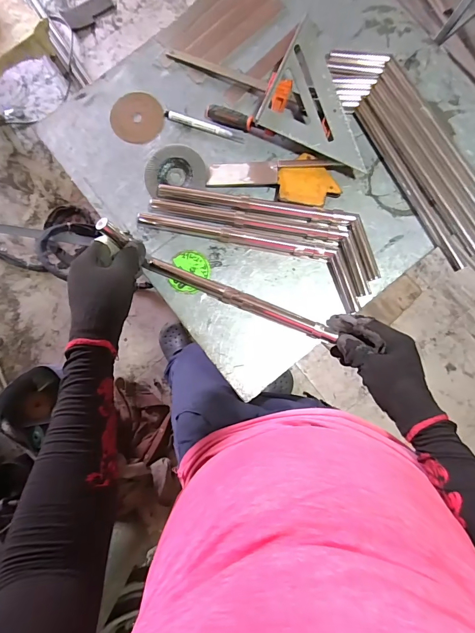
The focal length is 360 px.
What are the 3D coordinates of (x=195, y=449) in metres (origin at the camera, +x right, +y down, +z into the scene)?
(-0.058, 0.184, 0.495)

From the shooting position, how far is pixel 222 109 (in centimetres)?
56.1

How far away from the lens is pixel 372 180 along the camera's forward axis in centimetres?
56.4

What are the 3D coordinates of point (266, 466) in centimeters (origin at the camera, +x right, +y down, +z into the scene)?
(2.6, 13.7, 32.7)

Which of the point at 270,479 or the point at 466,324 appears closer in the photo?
the point at 270,479

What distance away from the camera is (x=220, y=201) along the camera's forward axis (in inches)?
21.43

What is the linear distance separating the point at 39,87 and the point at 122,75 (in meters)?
1.33

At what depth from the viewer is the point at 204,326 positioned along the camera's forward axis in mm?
543

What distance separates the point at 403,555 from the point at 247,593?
117 mm

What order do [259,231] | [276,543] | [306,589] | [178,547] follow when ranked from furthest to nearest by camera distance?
[259,231], [178,547], [276,543], [306,589]

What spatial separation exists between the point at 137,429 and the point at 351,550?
123.6 cm

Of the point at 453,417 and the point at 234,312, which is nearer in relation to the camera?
the point at 234,312

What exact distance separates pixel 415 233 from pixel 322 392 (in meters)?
0.96

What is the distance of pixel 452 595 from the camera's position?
238 mm

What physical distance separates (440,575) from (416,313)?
4.448ft

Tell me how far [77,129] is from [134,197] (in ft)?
0.49

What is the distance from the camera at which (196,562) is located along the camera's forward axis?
270 mm

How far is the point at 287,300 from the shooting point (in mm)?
552

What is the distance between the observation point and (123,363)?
1492 mm

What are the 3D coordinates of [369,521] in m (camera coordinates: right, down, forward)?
(0.099, 0.154, 0.269)

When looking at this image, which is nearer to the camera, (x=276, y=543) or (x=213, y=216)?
(x=276, y=543)

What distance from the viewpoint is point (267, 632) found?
18.8 cm

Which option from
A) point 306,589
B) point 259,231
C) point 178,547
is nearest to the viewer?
point 306,589
